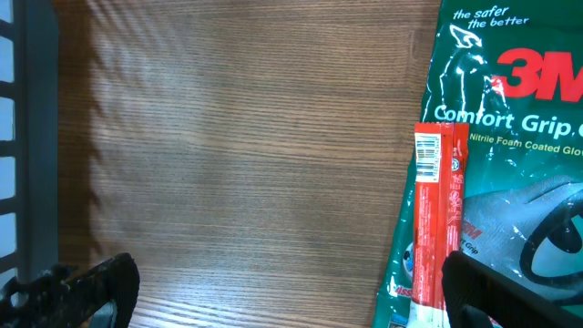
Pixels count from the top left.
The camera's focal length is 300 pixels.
Query: How should the jaws travel relative to themselves to get to the red stick pack located at 440,137? Answer in inches.
Result: 3.8 inches right, 0.2 inches up and 4.3 inches forward.
Query: In the gripper's frame of reference, is the packet located at 505,78 up or down from the jaws' axis, and how much? Answer in inches.
Result: 1.6 inches up.
Query: How much farther forward along the approach axis is the packet located at 505,78 than the fingertips? Answer in inches.
Result: 4.5 inches.
